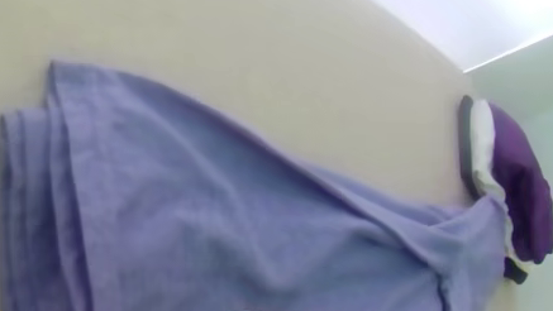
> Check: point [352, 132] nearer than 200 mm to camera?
No.
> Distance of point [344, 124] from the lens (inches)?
15.1 in, roughly.
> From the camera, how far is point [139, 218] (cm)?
That's 19.2 cm.
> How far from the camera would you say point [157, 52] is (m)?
0.248 m or so.
